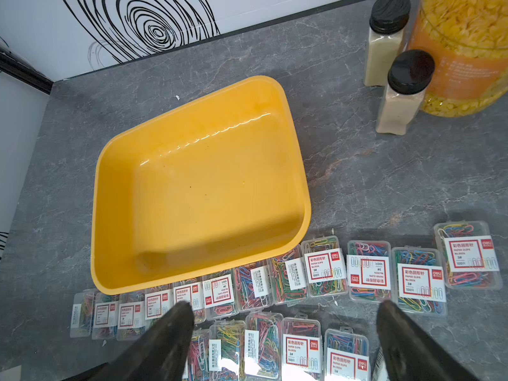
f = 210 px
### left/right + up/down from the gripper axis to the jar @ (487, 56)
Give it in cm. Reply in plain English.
Needs 19 cm to the right and 10 cm up to point at the jar @ (487, 56).

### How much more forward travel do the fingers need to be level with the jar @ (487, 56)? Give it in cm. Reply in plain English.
Approx. 17 cm.

